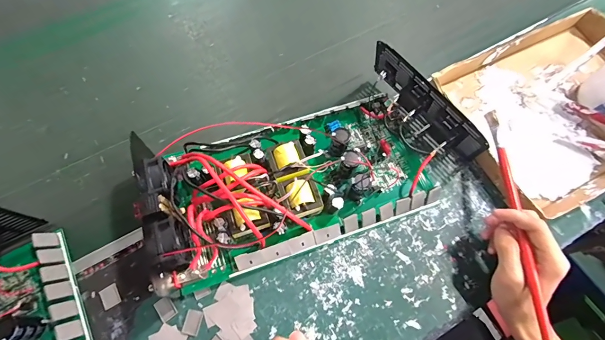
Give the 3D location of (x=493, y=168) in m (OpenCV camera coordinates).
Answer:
(0.247, -0.002, 0.409)

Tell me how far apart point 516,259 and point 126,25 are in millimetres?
778

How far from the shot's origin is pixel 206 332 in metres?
0.353

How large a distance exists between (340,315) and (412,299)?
0.282 ft

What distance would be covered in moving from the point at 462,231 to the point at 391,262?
0.335 feet

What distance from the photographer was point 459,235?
39.7cm

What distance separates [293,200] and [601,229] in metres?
0.437

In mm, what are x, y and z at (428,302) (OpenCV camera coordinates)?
(147, 155, 366)

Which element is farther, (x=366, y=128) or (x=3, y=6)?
(x=3, y=6)

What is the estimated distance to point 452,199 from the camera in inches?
16.26

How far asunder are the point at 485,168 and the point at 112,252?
495 mm

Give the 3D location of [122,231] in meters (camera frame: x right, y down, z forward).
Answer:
(-0.236, 0.080, 0.413)

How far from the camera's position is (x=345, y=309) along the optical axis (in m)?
0.363

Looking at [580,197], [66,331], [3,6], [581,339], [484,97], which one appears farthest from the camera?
[581,339]

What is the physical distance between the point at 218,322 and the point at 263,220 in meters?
0.124

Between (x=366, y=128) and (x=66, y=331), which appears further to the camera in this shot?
(x=366, y=128)

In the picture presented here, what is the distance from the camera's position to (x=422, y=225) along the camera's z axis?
1.312 ft

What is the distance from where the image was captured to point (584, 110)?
1.434 feet

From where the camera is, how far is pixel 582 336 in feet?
2.593

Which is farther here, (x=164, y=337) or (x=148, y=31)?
(x=148, y=31)

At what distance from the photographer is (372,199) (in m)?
0.409

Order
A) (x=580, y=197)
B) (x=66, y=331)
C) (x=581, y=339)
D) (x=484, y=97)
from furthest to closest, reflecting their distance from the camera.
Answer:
1. (x=581, y=339)
2. (x=484, y=97)
3. (x=580, y=197)
4. (x=66, y=331)

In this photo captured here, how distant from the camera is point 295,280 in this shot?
37.5 centimetres
